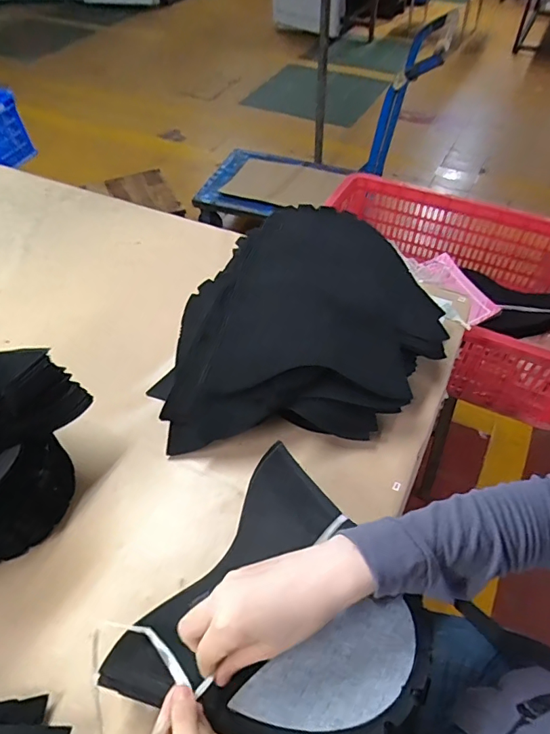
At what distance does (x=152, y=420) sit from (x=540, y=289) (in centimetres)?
95.6

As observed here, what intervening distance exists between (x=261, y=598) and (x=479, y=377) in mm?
721

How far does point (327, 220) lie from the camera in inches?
25.80

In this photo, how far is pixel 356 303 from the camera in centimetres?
59.7

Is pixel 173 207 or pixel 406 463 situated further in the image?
pixel 173 207

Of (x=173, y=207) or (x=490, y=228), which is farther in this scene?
(x=173, y=207)

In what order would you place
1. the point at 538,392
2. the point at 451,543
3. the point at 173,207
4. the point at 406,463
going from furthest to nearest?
1. the point at 173,207
2. the point at 538,392
3. the point at 406,463
4. the point at 451,543

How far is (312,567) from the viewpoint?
346mm

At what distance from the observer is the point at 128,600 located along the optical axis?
48.6 centimetres

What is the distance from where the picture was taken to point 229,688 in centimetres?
36.5

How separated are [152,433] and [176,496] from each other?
0.098m

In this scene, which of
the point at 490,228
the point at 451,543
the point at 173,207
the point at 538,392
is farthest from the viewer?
the point at 173,207

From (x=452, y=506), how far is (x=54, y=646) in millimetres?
411

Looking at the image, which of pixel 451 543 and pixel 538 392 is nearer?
pixel 451 543

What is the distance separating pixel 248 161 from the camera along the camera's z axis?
2.239 metres

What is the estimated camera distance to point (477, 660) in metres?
0.531

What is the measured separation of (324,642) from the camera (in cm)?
37.8

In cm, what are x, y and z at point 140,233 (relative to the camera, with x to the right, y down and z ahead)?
(-24.7, -24.5, 88.4)

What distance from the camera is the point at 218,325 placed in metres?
0.574

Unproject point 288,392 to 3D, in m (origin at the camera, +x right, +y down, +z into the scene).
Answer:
(0.017, 0.031, 0.568)

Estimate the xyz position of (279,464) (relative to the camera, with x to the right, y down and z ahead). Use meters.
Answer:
(0.005, 0.105, 0.501)

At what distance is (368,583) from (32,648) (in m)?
0.357

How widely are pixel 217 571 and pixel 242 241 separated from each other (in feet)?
1.365
